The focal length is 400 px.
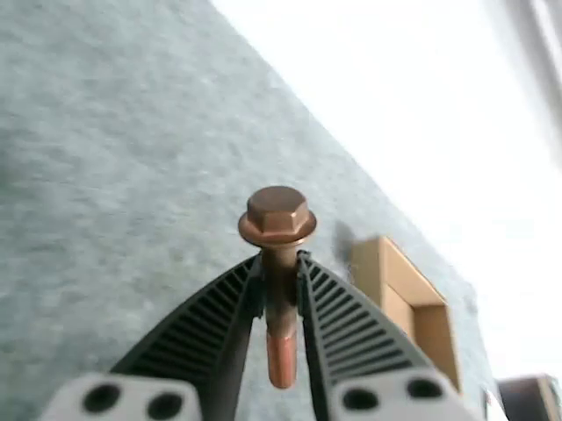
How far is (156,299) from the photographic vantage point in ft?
0.73

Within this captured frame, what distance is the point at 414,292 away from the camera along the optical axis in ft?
1.56

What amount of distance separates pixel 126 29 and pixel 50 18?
0.205ft

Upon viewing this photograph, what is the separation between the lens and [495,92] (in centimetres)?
45.7

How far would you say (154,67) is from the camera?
30.8cm

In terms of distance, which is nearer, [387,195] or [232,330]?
[232,330]

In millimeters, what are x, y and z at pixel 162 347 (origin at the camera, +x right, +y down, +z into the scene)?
(-27, 32, 92)

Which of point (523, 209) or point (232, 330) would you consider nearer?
point (232, 330)

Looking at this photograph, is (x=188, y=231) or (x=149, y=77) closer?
(x=188, y=231)

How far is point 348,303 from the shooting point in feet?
0.34

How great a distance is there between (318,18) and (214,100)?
148mm

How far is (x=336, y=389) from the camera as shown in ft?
0.24

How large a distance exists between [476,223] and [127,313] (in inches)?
22.31

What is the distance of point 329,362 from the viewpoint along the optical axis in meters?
0.09

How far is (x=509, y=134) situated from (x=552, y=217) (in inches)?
7.68

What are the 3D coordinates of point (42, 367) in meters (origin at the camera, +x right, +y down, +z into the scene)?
(-0.101, 0.066, 0.167)

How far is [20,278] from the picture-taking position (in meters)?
0.17
